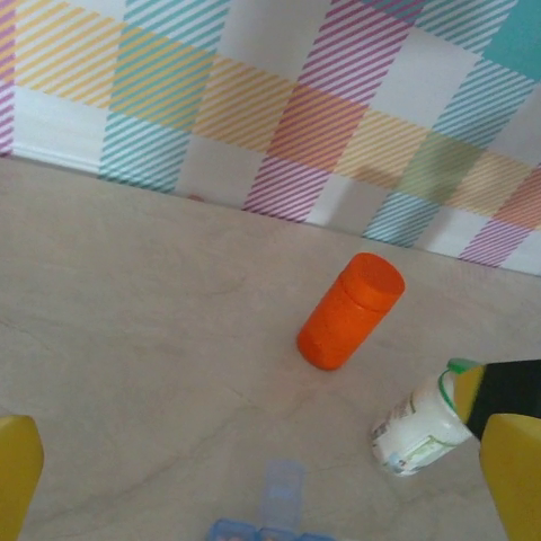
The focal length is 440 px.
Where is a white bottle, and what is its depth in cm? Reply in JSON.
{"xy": [418, 431], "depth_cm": 33.1}
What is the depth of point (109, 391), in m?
0.33
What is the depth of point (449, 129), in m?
0.52
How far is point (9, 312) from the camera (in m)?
0.34
